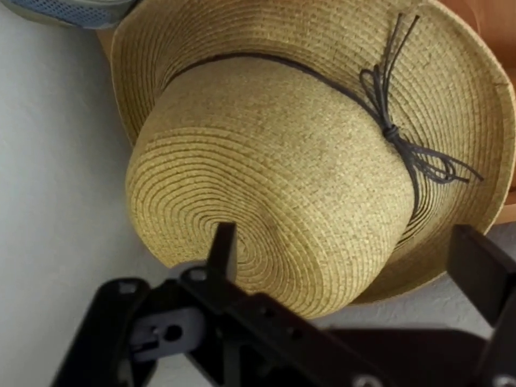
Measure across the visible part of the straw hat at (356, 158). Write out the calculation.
Actual span ≈ 24.3 cm
Opposite edges: (131, 158), (514, 158)
Span in pixels = 514 - 131 = 383 px
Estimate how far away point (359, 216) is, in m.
0.208
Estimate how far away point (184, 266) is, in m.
0.266
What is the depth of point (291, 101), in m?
0.209
